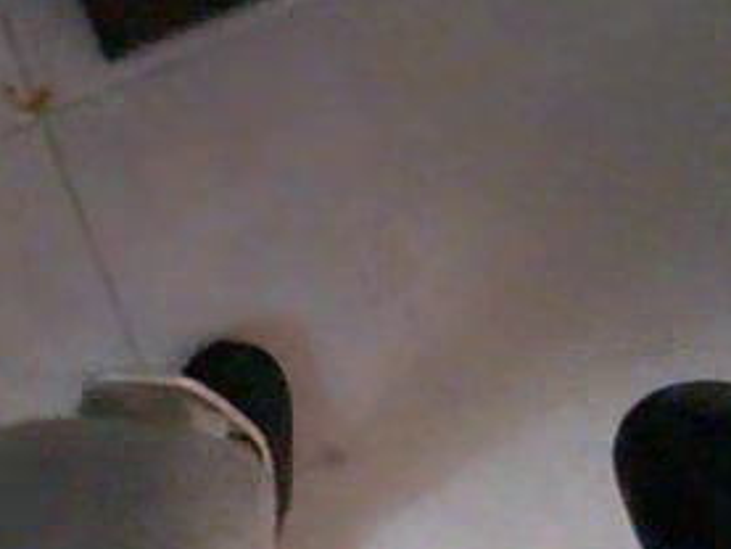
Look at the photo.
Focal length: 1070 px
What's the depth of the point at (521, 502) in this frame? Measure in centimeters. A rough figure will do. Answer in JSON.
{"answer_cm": 61}
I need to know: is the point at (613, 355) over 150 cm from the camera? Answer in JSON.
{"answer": false}
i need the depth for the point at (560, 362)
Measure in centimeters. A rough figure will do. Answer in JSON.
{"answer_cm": 61}
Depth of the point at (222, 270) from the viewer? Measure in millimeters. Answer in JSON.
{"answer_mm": 591}
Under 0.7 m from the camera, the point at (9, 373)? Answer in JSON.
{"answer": true}
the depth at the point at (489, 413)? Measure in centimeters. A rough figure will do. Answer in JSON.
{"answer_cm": 61}
